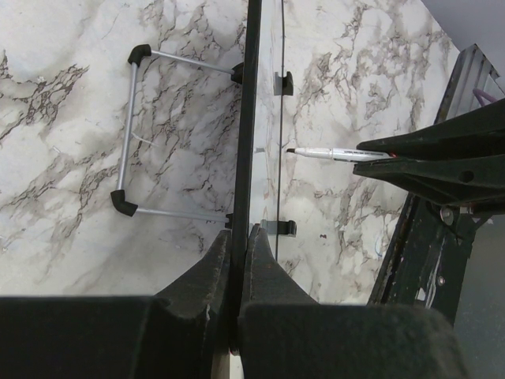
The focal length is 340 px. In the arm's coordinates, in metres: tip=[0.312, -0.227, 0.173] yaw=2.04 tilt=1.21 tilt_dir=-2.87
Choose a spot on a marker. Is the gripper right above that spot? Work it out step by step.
Marker: pixel (336, 154)
Going straight down, the gripper lands at: (157, 264)
Offset right in the image ≈ 0.108 m
Offset up in the image ≈ 0.080 m
Image right, in the arm's axes = (cos(yaw), sin(yaw)) = (cos(2.04), sin(2.04)) = (-0.452, 0.892)
Image up, in the arm's axes = (-sin(yaw), cos(yaw)) = (-0.892, -0.452)
Move = offset right · image right + offset up · image up = 0.108 · (-0.452, 0.892) + 0.080 · (-0.892, -0.452) = (-0.120, 0.060) m
Target = tip + move = (0.312, -0.227) + (-0.120, 0.060) = (0.192, -0.167) m
Distance to move = √((-0.120)² + 0.060²) = 0.134 m
Lined up (within 0.02 m)? 0.134 ≥ 0.02, so no
